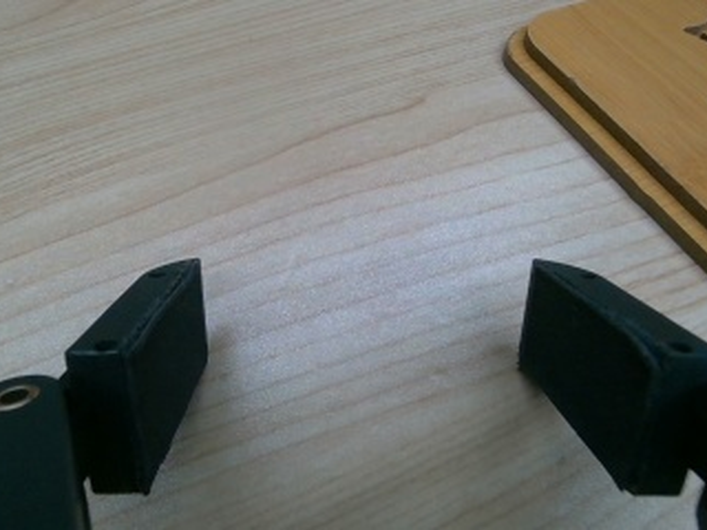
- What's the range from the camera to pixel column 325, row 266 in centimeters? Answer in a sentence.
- It's about 11.5 cm away.
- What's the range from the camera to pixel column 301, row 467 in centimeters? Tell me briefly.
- Roughly 9.3 cm.
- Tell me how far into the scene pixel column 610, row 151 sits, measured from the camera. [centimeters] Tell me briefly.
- 13.3 cm from the camera.
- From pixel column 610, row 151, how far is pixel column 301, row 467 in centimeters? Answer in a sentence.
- My estimate is 11.3 cm.
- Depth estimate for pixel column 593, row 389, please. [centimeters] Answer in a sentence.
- The camera is 7.6 cm from pixel column 593, row 389.
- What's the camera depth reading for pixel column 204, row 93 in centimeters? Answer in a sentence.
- I'd say 14.1 cm.
